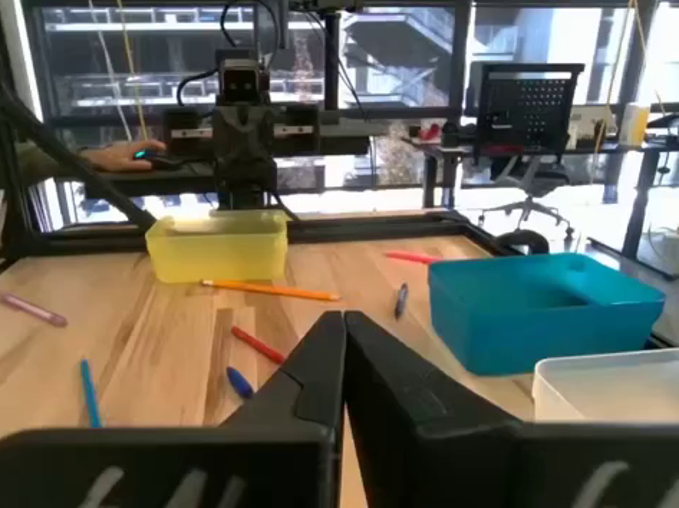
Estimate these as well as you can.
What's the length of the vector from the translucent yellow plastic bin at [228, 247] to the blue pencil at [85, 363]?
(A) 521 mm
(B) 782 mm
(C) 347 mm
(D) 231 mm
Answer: (D)
